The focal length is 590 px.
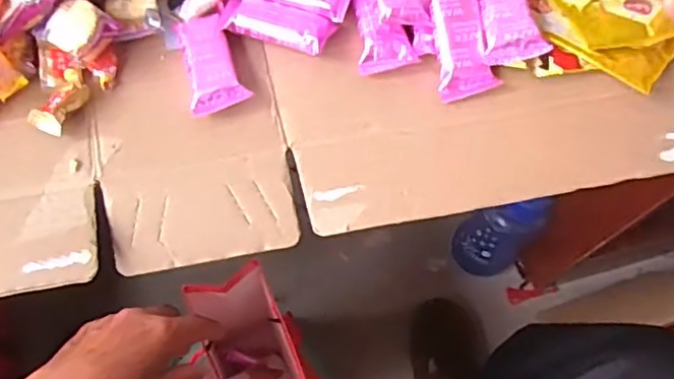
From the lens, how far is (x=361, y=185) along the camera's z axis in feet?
1.433

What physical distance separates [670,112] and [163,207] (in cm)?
39.0

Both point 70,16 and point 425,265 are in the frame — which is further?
point 425,265

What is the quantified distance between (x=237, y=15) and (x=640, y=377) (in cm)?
36.9

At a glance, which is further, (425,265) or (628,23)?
(425,265)

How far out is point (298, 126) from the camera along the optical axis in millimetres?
450

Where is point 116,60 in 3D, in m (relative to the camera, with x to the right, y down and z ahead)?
(-0.174, -0.102, 0.455)

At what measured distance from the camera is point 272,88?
1.514ft

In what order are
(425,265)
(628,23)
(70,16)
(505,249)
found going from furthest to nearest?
(425,265) > (505,249) > (628,23) > (70,16)

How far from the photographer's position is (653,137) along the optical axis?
1.553 feet

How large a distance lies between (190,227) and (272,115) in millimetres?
105

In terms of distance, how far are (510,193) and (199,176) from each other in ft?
0.751

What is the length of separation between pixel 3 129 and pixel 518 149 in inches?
15.19

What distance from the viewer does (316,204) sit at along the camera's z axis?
42.7cm

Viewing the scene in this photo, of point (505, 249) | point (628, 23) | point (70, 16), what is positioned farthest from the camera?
point (505, 249)

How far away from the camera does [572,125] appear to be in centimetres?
47.0

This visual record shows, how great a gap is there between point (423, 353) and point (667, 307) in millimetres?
293

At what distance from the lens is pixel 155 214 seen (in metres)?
0.427

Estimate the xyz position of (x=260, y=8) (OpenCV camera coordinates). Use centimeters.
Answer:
(-6.1, -14.0, 46.5)

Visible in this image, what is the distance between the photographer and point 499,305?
0.912 metres

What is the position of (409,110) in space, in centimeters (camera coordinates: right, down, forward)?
(5.3, -5.9, 46.0)

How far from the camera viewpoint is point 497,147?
0.460 m
